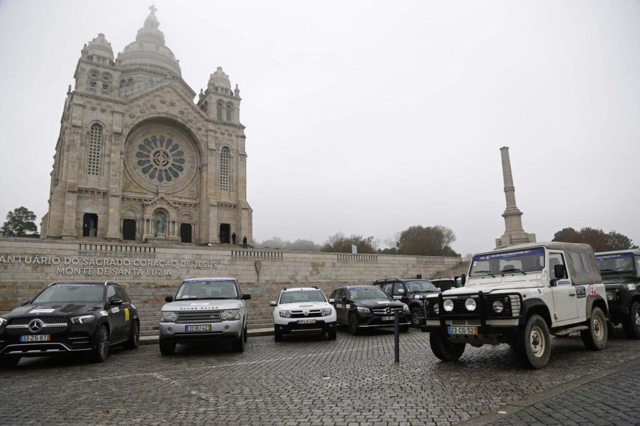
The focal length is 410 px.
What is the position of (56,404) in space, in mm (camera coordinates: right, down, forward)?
(-3431, 2495, 5301)

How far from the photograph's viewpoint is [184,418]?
4602 mm

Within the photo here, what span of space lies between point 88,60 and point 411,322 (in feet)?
121

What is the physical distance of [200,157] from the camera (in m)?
40.8

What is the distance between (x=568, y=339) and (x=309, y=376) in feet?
23.5

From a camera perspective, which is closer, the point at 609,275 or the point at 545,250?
the point at 545,250

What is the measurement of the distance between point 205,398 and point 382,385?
2.50 m

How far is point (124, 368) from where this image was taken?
7.96m

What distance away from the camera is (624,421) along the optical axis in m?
4.11

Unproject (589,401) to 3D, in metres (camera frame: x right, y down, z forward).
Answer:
(3.19, 2.24, 4.83)

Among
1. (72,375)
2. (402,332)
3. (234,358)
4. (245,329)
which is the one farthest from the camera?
(402,332)

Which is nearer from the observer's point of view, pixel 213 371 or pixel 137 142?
pixel 213 371

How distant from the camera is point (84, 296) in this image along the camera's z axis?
9227 mm

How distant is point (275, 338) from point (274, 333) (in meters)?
0.44

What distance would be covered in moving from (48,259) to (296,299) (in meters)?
16.3

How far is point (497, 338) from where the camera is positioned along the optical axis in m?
6.56

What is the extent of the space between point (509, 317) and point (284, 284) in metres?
22.6

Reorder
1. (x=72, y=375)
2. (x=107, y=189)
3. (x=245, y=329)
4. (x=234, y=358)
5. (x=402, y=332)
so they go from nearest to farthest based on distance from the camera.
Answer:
(x=72, y=375) → (x=234, y=358) → (x=245, y=329) → (x=402, y=332) → (x=107, y=189)

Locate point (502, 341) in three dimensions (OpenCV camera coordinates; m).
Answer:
(2.92, 2.06, 6.52)

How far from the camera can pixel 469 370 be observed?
6.80m

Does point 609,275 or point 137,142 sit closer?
point 609,275

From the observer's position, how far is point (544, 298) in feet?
23.1

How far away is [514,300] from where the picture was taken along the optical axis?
21.0 ft
